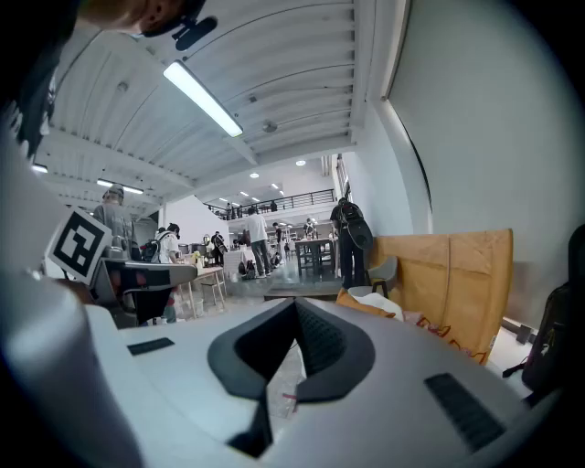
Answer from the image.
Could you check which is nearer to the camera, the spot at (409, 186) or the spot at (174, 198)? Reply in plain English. The spot at (409, 186) is closer.
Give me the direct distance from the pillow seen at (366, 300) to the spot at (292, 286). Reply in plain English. I get 1.73 metres.
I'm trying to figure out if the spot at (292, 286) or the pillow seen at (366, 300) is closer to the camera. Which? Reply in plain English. Going with the pillow seen at (366, 300).
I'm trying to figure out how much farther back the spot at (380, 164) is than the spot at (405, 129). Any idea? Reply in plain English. 0.42 metres, approximately.
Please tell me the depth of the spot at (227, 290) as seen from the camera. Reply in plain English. 2.79 metres.
